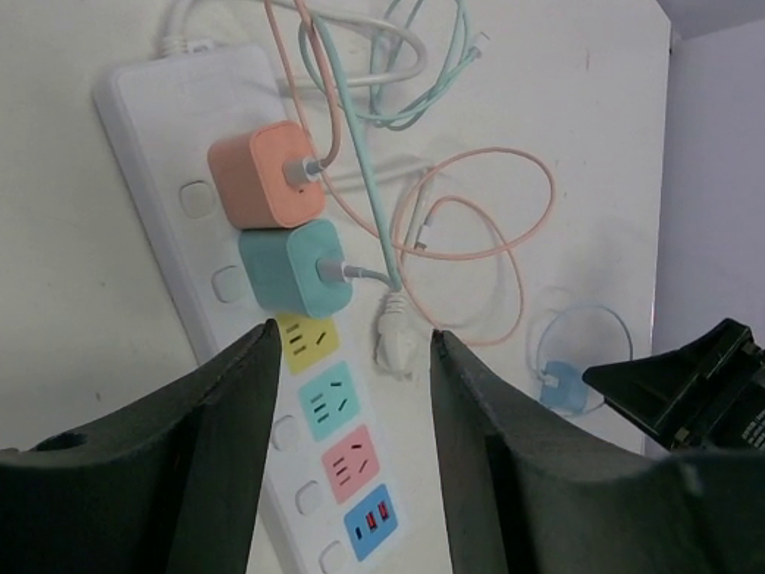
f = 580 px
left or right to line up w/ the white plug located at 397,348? From what I can see, right.
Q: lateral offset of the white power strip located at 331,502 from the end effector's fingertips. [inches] Roughly 0.8 inches left for the white power strip located at 331,502.
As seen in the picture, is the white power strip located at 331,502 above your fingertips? No.
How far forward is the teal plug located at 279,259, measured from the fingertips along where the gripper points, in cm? About 7.9 centimetres along the axis.
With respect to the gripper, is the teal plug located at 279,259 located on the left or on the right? Should be left.
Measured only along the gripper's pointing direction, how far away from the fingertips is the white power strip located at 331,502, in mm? 21 millimetres along the approach axis.
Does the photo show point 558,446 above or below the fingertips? Point 558,446 appears below the fingertips in the photo.
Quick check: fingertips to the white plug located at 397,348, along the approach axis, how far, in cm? 11.4 centimetres more.
